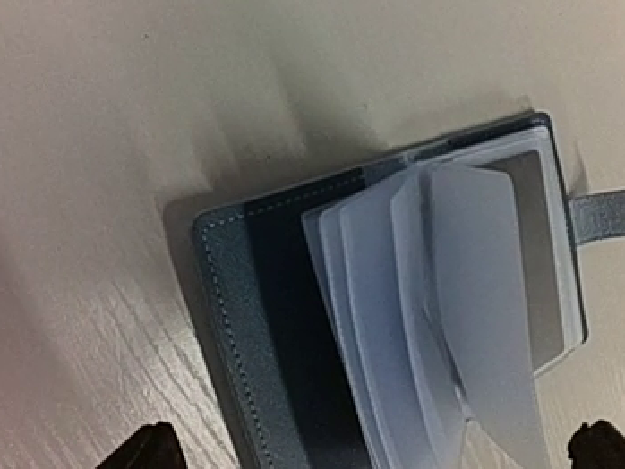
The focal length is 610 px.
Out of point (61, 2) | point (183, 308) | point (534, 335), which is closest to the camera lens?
point (61, 2)

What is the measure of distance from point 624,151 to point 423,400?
187 mm

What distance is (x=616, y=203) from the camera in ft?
0.793

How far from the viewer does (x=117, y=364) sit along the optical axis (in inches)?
6.24

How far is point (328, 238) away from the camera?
0.479 ft

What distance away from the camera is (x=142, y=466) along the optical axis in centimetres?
8.7

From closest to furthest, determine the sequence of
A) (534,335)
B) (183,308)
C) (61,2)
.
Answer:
1. (61,2)
2. (183,308)
3. (534,335)

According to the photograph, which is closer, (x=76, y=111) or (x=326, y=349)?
(x=76, y=111)

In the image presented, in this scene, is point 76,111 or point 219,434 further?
point 219,434

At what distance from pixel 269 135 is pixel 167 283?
0.173ft

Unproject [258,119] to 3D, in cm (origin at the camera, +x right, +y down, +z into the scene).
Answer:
(-1.6, -3.4, 17.7)

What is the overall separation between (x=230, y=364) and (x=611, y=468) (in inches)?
4.24

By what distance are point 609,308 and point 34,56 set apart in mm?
265

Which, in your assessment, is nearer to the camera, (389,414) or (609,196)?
(389,414)

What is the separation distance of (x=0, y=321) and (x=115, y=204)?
4.4cm

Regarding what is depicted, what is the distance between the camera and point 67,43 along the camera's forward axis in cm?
14.7

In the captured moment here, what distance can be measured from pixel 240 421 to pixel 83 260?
0.206 ft

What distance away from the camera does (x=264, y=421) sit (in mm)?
170

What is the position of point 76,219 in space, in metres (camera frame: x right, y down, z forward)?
(-0.062, -0.003, 0.152)

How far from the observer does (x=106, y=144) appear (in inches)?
6.09

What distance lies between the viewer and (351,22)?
0.627 ft

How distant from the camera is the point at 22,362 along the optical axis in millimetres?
146

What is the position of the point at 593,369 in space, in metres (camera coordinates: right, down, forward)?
(0.131, 0.068, 0.266)
